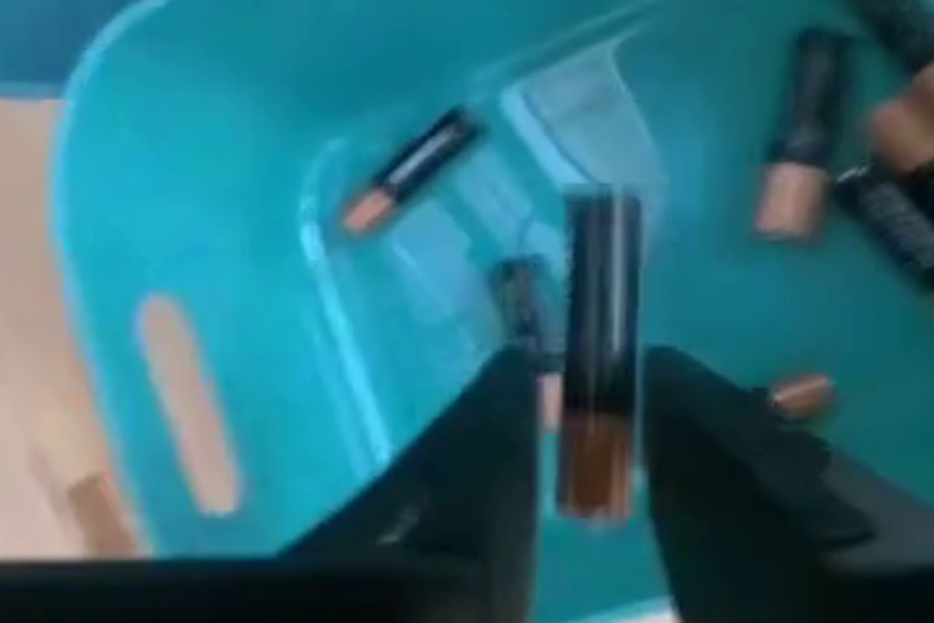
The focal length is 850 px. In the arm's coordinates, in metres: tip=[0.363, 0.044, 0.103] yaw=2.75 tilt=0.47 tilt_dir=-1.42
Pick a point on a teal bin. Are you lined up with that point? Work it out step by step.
Teal bin: at (765, 3)
Spot straight below the gripper: (600, 381)
Gap right in the image ≈ 0.023 m
Gap up in the image ≈ 0.080 m
Image right, in the arm's axes = (cos(yaw), sin(yaw)) = (cos(2.75), sin(2.75)) = (-0.924, 0.382)
Image up, in the arm's axes = (-sin(yaw), cos(yaw)) = (-0.382, -0.924)
Move = gap right × image right + gap up × image up = 0.023 × (-0.924, 0.382) + 0.080 × (-0.382, -0.924) = (-0.052, -0.065) m
Goal = tip + move = (0.363, 0.044) + (-0.052, -0.065) = (0.311, -0.021) m
Distance to move = √((-0.052)² + (-0.065)²) = 0.083 m
Lined up (within 0.02 m)? 0.083 ≥ 0.02, so no
